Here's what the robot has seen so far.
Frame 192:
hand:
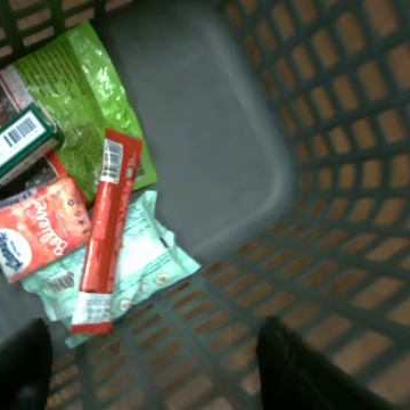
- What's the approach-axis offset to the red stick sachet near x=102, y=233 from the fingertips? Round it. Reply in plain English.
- The forward distance from the fingertips along the approach axis to the red stick sachet near x=102, y=233 is 7 inches.
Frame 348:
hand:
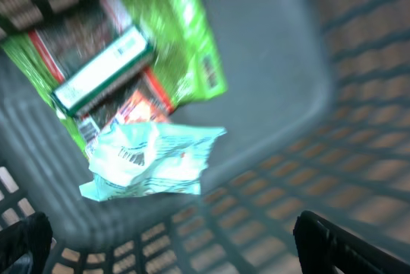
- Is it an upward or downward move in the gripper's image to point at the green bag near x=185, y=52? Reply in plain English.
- To point right at the green bag near x=185, y=52, the image-frame shift for the gripper is up.
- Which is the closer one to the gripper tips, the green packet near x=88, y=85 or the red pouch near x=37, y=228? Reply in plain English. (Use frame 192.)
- Between the green packet near x=88, y=85 and the red pouch near x=37, y=228, the closer to the fingers is the red pouch.
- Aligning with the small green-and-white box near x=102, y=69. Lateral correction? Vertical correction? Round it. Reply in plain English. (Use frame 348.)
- Depth aside, aligning with the small green-and-white box near x=102, y=69 needs a move of 2 inches left and 1 inch up.
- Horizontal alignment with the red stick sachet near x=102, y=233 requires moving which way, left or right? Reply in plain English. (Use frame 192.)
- To line up with the red stick sachet near x=102, y=233, the gripper must shift left.
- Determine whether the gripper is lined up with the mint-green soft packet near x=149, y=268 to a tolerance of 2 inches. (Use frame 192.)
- no
